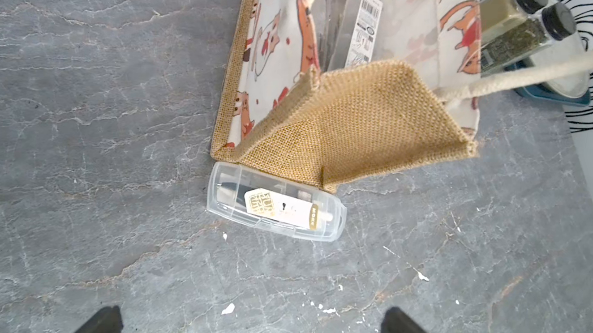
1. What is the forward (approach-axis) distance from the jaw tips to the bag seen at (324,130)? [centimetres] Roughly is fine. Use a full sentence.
Counting only the direction the gripper points, the bag is ahead of the jaw tips by 17 cm.
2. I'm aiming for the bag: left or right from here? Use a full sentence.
To bring the tool in line with the bag, nudge it right.
